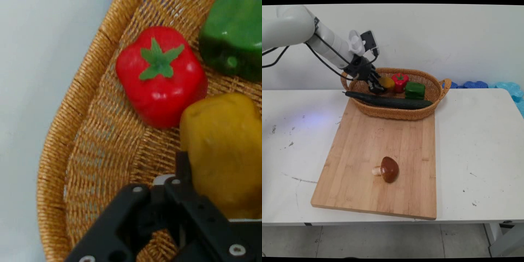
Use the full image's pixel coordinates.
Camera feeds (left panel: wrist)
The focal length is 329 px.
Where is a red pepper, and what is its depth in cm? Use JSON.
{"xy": [161, 76], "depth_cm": 23.8}
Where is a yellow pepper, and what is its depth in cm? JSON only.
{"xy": [226, 148], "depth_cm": 17.1}
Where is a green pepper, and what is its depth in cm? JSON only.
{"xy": [245, 35], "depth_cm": 23.0}
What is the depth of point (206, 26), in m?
0.242
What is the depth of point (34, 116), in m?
0.357
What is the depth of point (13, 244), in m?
0.326
